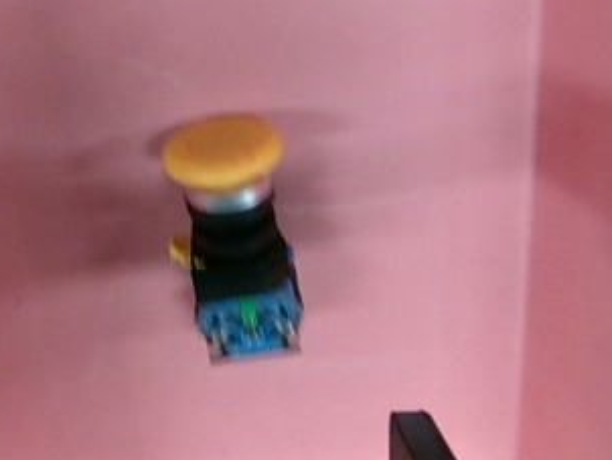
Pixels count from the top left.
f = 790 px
Along the camera's viewing axis, the small push-button at [234, 234] is twenty-six centimetres out.
The vector from the small push-button at [234, 234] to the spot at pixel [556, 195] has a length of eleven centimetres.
The spot at pixel [596, 400] is at a depth of twenty-seven centimetres.
